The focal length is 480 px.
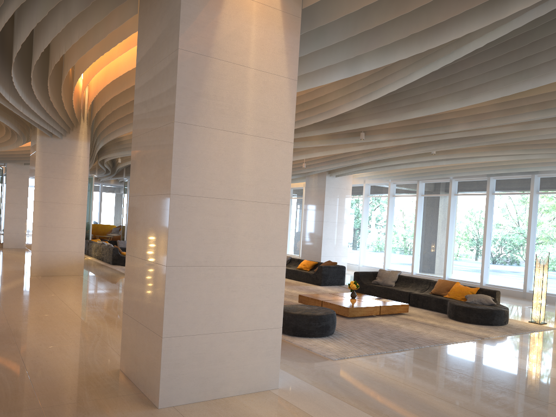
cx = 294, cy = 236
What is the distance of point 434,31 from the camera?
4730mm

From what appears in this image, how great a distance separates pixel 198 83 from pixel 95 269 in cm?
1169

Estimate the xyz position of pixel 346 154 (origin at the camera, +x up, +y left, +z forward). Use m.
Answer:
(2.28, -1.43, 13.40)

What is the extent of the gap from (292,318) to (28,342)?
11.5 ft

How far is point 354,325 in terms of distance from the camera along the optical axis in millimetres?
8297

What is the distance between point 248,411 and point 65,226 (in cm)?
1007

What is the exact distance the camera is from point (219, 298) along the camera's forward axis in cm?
448

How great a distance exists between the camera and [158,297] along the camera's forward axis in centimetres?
429

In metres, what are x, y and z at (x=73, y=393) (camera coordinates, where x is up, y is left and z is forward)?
(-1.45, 2.03, 4.43)

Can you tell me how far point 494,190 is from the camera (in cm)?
1470

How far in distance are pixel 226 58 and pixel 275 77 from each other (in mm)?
539

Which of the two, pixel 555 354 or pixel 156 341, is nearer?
pixel 156 341

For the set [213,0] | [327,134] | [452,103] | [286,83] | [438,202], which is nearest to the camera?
[213,0]

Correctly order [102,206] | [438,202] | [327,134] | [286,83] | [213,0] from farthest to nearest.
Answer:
1. [102,206]
2. [438,202]
3. [327,134]
4. [286,83]
5. [213,0]

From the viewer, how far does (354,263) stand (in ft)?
65.0

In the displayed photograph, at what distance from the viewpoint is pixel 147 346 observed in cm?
449

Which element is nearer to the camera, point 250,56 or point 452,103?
point 250,56

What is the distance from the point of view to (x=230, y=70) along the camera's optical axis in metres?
4.42

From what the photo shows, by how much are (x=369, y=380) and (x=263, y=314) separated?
5.03 ft

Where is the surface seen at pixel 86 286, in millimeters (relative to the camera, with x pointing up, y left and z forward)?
(-1143, 4708, 10867)

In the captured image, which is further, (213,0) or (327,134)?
(327,134)

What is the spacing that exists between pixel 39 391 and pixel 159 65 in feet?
10.6

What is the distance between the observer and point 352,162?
1349 cm
